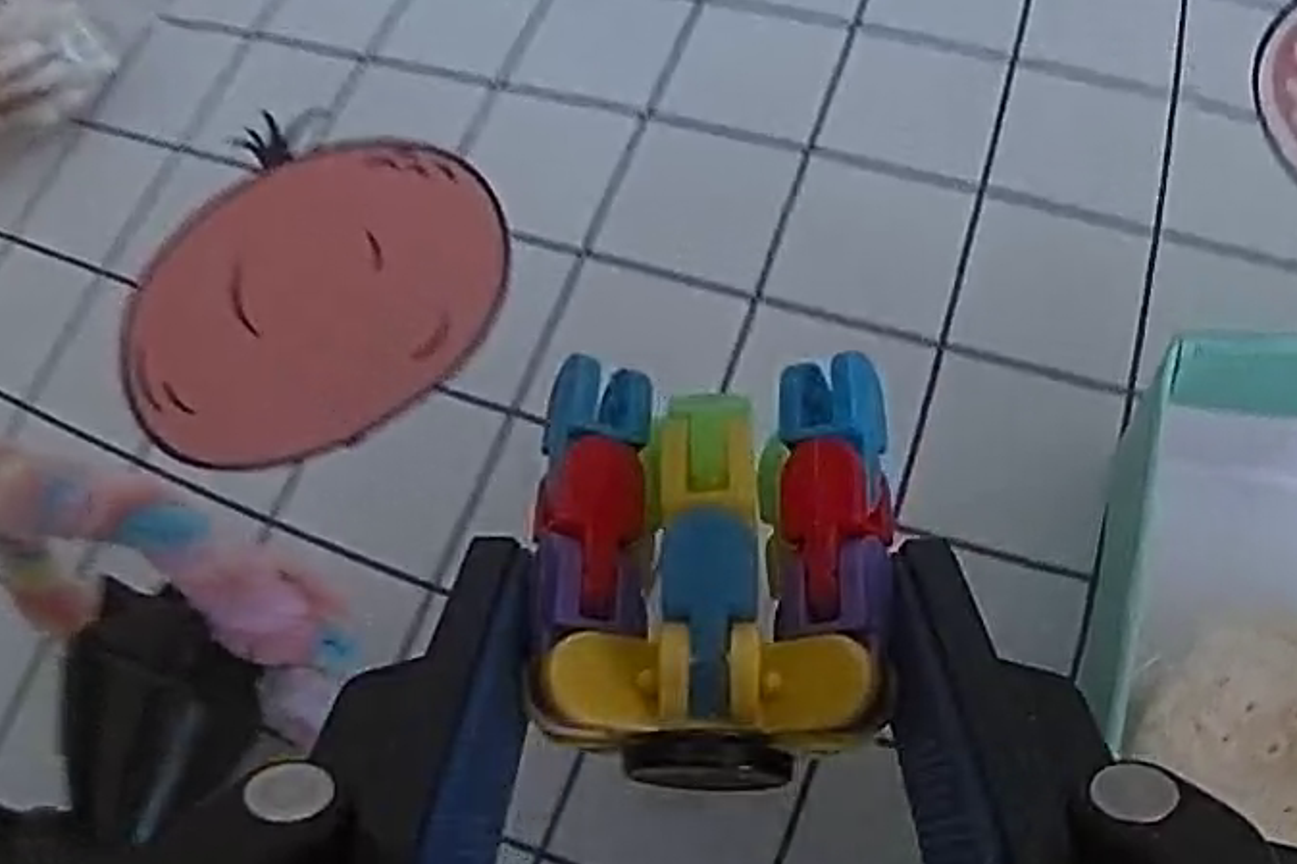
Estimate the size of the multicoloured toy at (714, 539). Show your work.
Physical size ≈ 3.8 cm
Opposite edges: (709, 788), (717, 393)
Size in pixels = √((717 - 709)² + (788 - 393)²) = 395 px
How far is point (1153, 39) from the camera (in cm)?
19.8
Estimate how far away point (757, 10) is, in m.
0.21
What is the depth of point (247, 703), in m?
0.13
